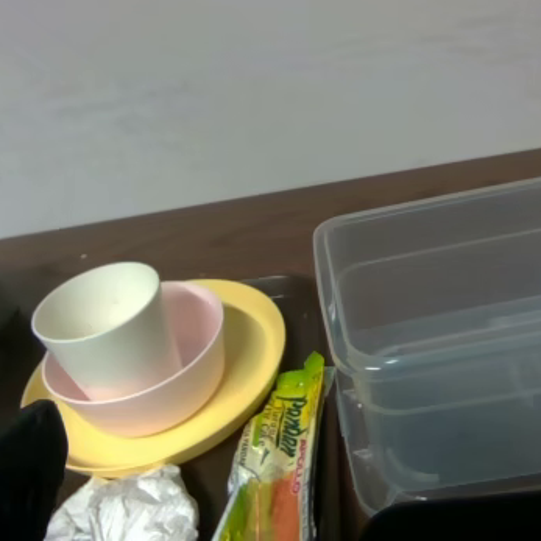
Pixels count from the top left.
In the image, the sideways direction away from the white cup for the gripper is right.
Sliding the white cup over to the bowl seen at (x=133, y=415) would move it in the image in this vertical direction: down.
